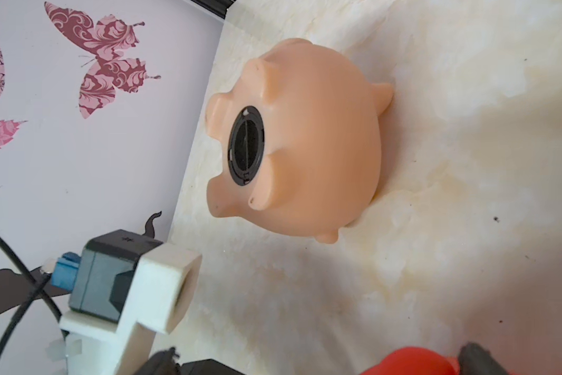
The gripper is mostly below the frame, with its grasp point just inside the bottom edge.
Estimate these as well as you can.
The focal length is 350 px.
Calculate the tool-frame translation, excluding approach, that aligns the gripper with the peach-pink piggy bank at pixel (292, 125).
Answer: The gripper should go 1.4 centimetres left and 2.3 centimetres up.
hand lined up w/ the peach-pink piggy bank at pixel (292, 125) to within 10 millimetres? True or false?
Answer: False.
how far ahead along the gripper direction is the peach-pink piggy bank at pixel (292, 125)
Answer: 11.3 centimetres ahead.
